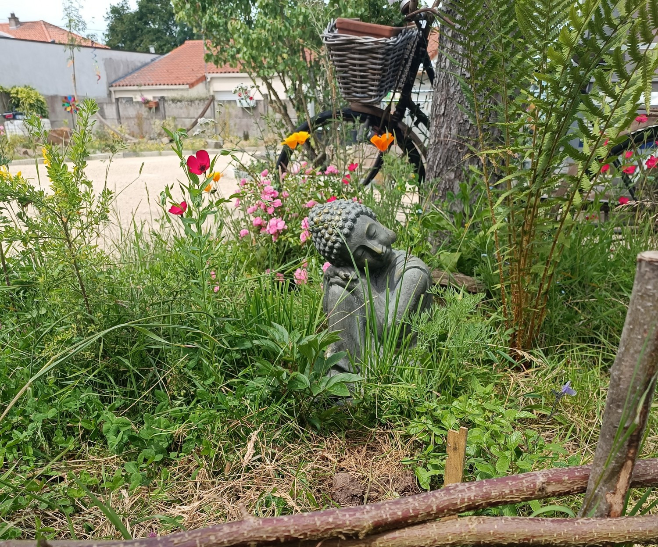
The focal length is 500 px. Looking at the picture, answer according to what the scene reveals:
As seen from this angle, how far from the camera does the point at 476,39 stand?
2029 mm

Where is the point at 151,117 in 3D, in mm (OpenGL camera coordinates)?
(-8290, 7314, -23531)

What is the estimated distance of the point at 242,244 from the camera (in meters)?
3.51

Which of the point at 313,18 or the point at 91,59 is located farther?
the point at 91,59

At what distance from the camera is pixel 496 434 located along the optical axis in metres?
1.78

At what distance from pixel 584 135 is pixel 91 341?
5.98 ft

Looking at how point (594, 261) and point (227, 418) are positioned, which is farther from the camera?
point (594, 261)

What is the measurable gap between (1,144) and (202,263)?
1.47 metres

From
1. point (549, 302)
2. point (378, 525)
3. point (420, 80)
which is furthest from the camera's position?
point (420, 80)

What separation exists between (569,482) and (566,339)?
5.01 feet

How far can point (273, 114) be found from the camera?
166 inches

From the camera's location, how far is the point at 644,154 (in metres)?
3.19

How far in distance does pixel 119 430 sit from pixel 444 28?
10.7 feet

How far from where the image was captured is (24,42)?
28.4 meters

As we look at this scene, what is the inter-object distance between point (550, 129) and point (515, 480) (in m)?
1.33

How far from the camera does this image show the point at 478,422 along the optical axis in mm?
1749

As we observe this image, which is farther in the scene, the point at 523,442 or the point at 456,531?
the point at 523,442

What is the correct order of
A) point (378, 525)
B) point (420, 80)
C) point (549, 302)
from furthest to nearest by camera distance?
1. point (420, 80)
2. point (549, 302)
3. point (378, 525)

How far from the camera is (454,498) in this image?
1.11 m

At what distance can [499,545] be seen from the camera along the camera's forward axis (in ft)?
3.54

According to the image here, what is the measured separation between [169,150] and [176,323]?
15.5 m

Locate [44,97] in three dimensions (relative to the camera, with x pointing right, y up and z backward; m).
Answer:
(-13.92, 8.62, -24.62)

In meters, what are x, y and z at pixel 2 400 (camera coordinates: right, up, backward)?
(-1.22, -0.47, -1.88)
